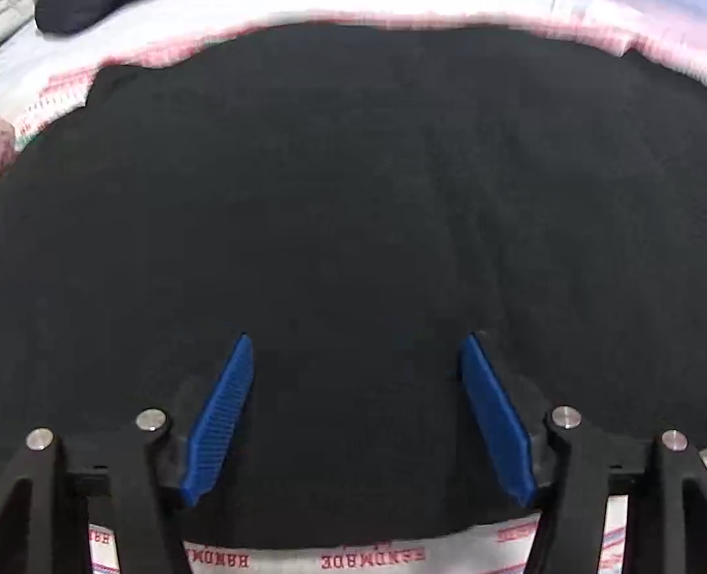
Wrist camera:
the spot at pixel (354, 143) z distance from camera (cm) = 22
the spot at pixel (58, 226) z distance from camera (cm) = 19
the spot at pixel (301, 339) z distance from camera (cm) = 16
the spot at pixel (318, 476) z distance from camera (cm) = 14
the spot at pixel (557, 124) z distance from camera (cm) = 23
